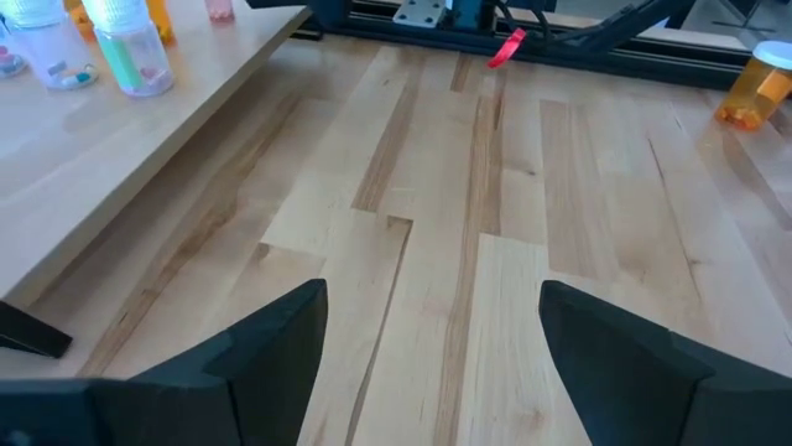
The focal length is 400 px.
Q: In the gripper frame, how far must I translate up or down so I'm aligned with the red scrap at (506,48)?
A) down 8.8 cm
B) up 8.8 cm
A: B
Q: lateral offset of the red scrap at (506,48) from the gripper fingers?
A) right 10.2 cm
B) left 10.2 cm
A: A
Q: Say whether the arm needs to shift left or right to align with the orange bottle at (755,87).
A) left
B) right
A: B
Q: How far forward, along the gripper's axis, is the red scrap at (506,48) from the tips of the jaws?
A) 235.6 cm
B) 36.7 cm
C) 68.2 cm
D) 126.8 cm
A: B
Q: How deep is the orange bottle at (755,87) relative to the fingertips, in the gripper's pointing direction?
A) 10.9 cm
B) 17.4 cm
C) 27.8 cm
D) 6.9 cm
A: C
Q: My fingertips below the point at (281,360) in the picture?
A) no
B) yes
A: A
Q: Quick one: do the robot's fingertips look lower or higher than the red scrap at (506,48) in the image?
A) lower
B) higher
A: A
